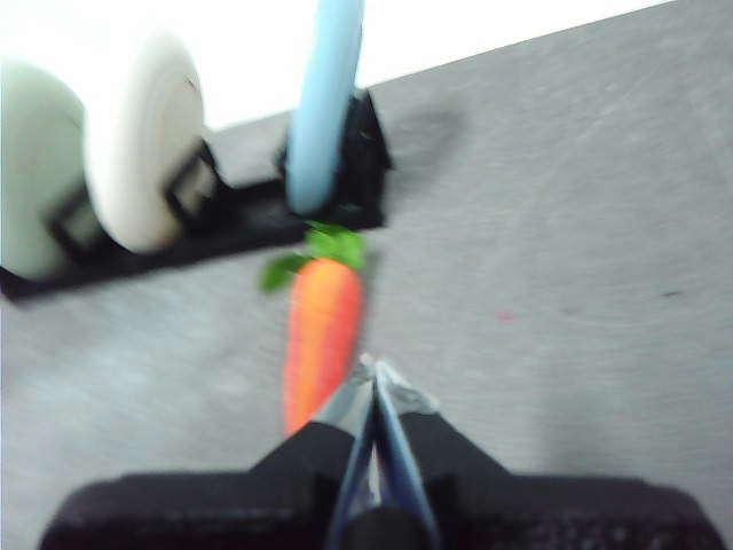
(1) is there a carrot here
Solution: yes
